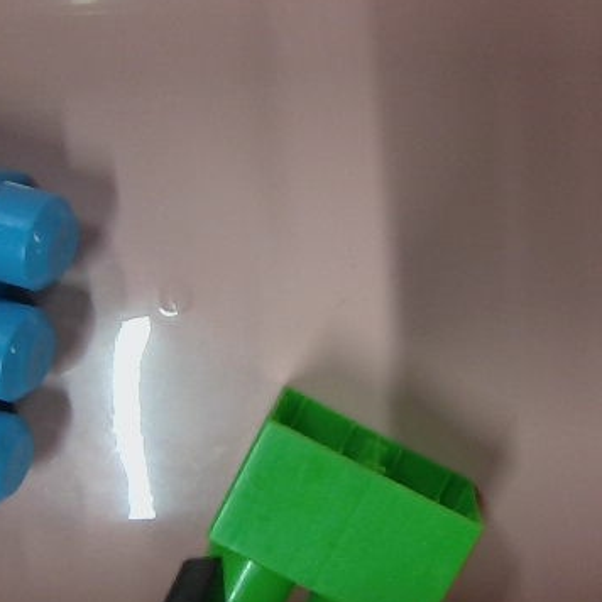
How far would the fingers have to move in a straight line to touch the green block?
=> About 4.9 cm.
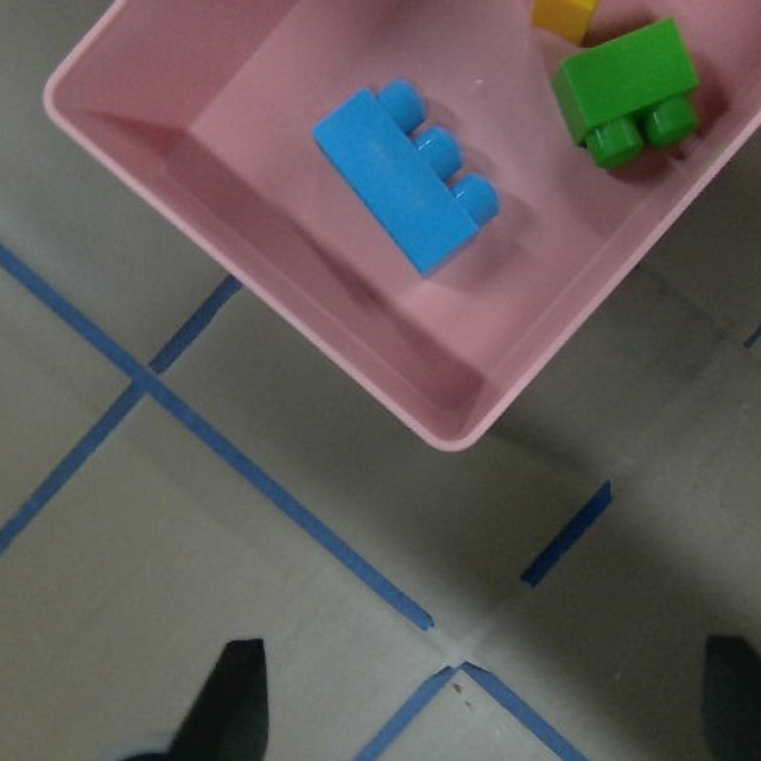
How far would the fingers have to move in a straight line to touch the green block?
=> About 31.0 cm.
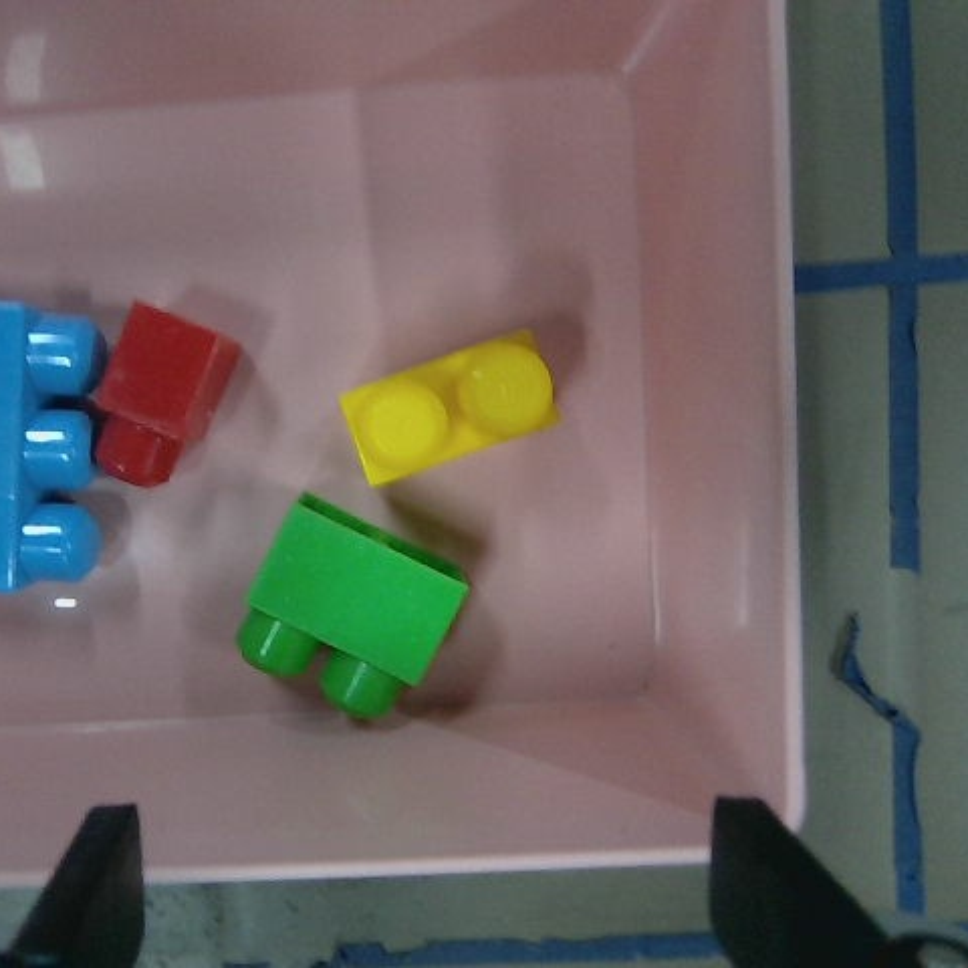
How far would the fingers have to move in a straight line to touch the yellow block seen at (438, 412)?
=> About 13.7 cm.
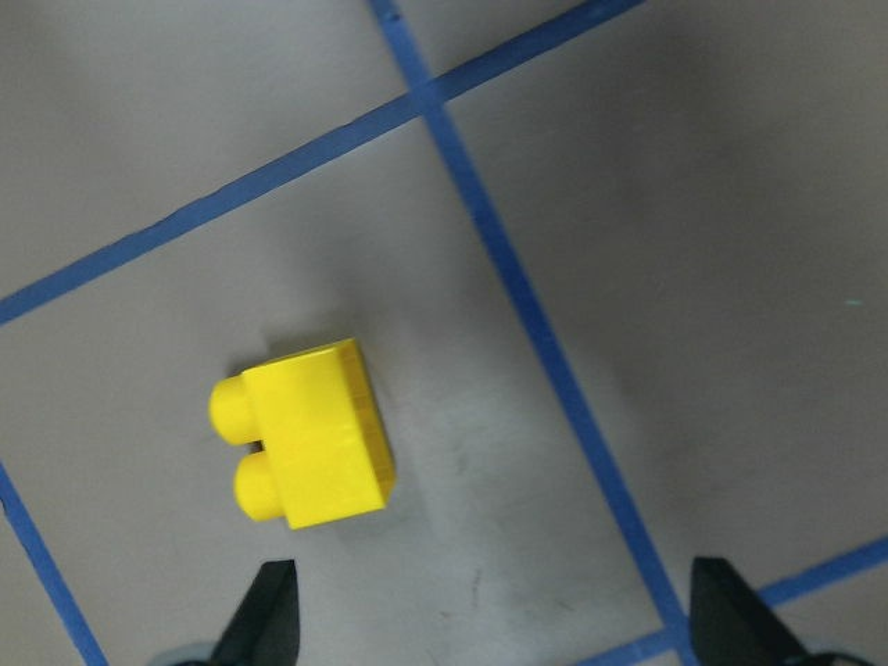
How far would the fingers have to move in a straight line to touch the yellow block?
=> About 9.7 cm.
